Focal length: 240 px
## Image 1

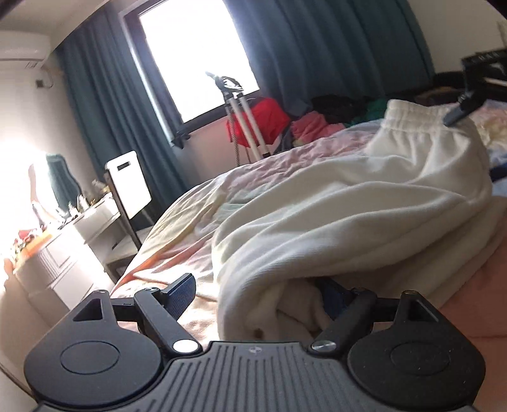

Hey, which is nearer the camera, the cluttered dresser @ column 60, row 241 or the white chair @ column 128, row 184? The cluttered dresser
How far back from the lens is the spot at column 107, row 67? About 1.35 m
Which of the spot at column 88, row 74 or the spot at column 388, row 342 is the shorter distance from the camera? The spot at column 388, row 342
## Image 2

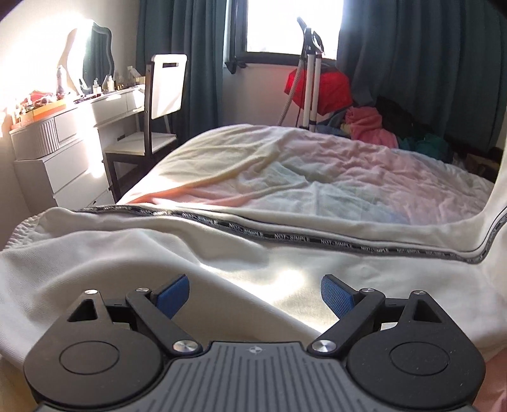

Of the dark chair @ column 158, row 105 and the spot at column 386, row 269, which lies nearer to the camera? The spot at column 386, row 269
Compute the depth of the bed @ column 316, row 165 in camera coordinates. About 0.50 m
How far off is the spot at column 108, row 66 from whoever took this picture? About 1.12 m
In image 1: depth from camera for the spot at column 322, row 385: About 0.05 m
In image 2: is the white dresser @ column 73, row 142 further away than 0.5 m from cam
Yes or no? Yes
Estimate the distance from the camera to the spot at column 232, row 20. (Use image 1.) About 1.27 m
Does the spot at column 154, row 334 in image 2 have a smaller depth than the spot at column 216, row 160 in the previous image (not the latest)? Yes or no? Yes
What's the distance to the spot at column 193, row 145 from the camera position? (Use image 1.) About 1.75 m
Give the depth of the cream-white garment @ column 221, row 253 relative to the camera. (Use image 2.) About 0.24 m
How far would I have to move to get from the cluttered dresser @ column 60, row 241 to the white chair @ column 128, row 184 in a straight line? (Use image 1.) About 0.53 m
